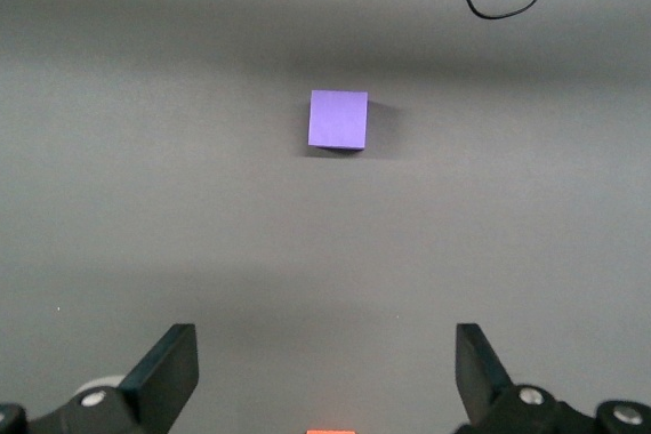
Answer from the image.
Before I do anything, I need to know how wide the purple block is. 5.9 cm
What depth would a depth sensor at the camera report for the purple block? 47.0 cm
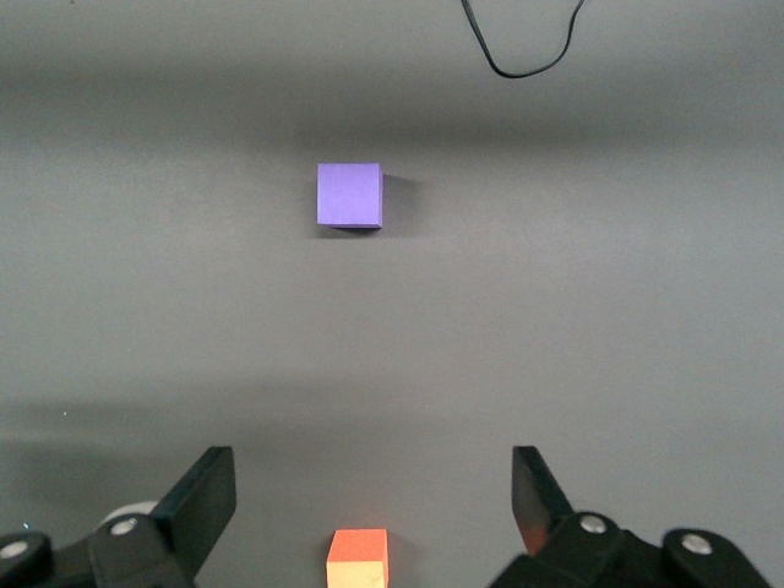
What depth would a depth sensor at the camera report for the orange block located at column 358, row 560? 49.4 cm
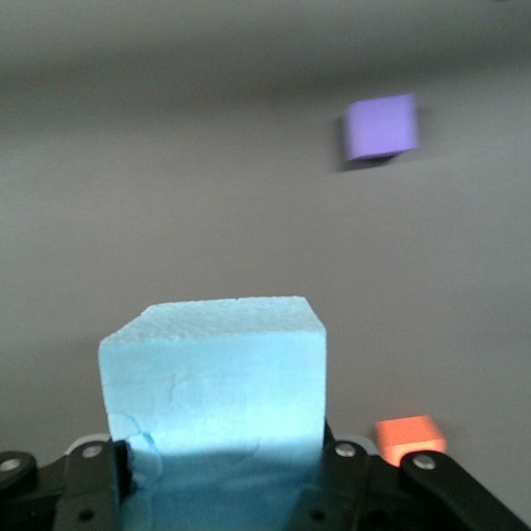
What depth would a depth sensor at the camera report for the orange block located at column 414, row 434? 54.0 cm
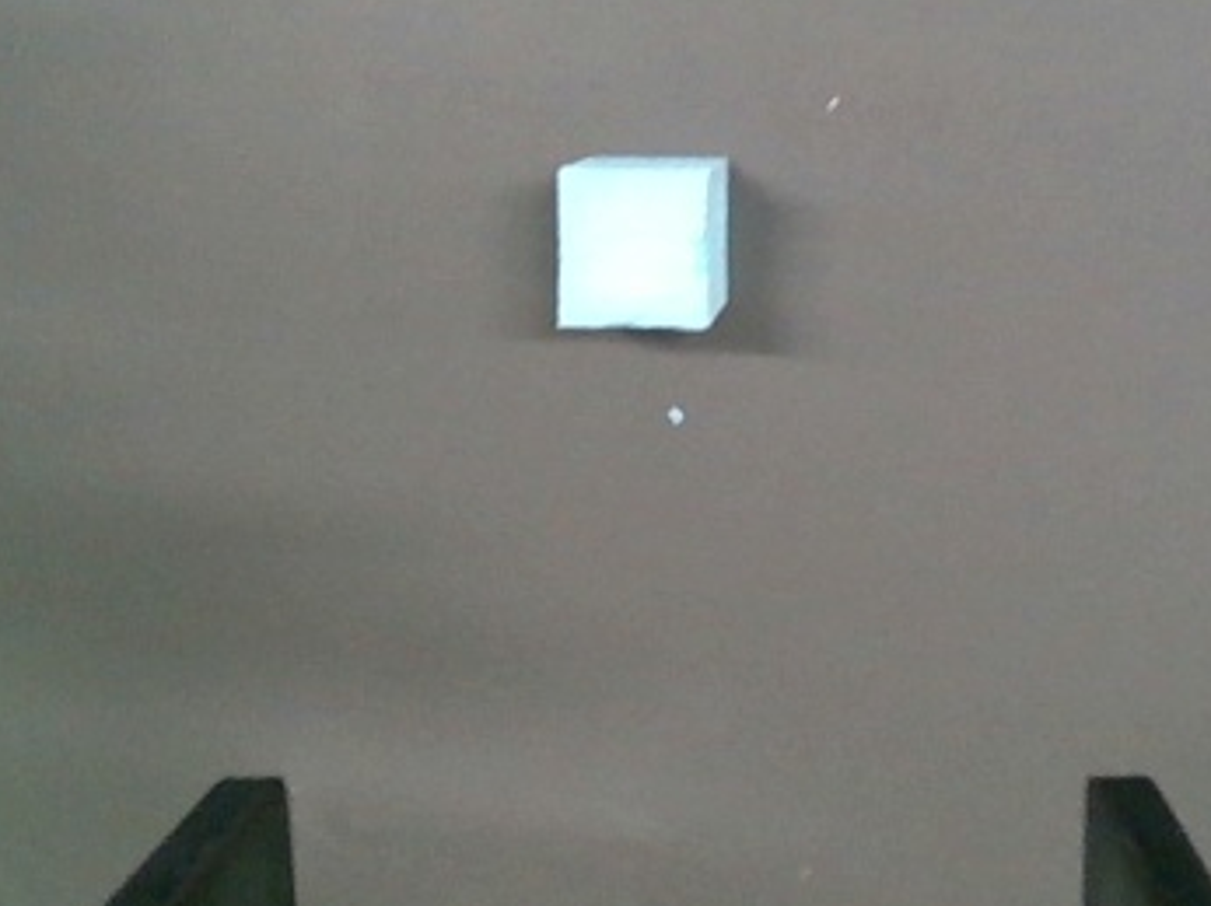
What depth would a depth sensor at the camera report for the sky-blue cube? 50.8 cm
